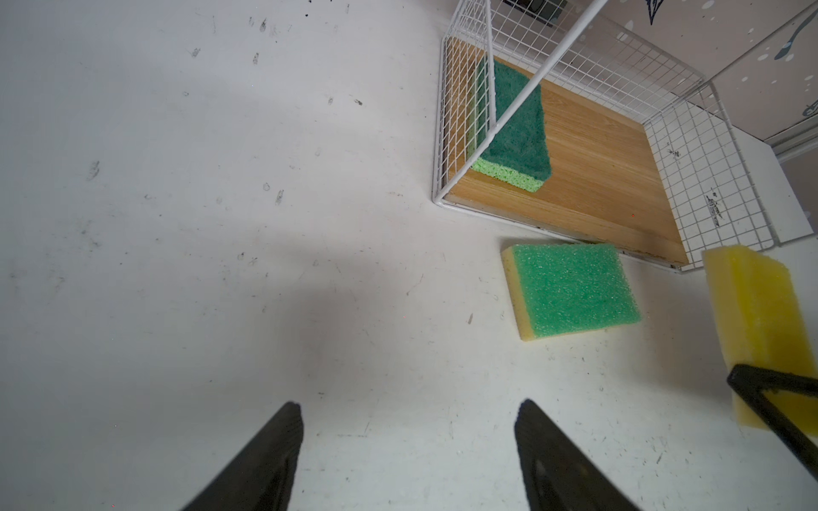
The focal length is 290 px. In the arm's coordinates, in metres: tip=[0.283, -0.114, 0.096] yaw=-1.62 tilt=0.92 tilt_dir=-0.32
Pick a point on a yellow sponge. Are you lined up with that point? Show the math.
Yellow sponge: pixel (742, 270)
Where the gripper would land if lowered vertically: (353, 400)
Offset right in the image ≈ 0.253 m
Offset up in the image ≈ 0.076 m
Image right, in the arm's axes = (cos(yaw), sin(yaw)) = (cos(-1.62), sin(-1.62)) = (-0.049, -0.999)
Image up, in the arm's axes = (-sin(yaw), cos(yaw)) = (0.999, -0.049)
Move = offset right × image right + offset up × image up = 0.253 × (-0.049, -0.999) + 0.076 × (0.999, -0.049) = (0.064, -0.256) m
New position = tip + move = (0.283, -0.114) + (0.064, -0.256) = (0.347, -0.370) m
Distance to move = √(0.064² + (-0.256)²) = 0.264 m
Lined up (within 0.02 m)? 0.264 ≥ 0.02, so no
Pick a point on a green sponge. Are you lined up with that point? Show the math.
Green sponge: pixel (569, 290)
Where the gripper would land if lowered vertically: (353, 400)
Offset right in the image ≈ 0.165 m
Offset up in the image ≈ 0.072 m
Image right, in the arm's axes = (cos(yaw), sin(yaw)) = (cos(-1.62), sin(-1.62)) = (-0.049, -0.999)
Image up, in the arm's axes = (-sin(yaw), cos(yaw)) = (0.999, -0.049)
Move = offset right × image right + offset up × image up = 0.165 × (-0.049, -0.999) + 0.072 × (0.999, -0.049) = (0.064, -0.168) m
New position = tip + move = (0.283, -0.114) + (0.064, -0.168) = (0.347, -0.282) m
Distance to move = √(0.064² + (-0.168)²) = 0.180 m
Lined up (within 0.02 m)? 0.180 ≥ 0.02, so no
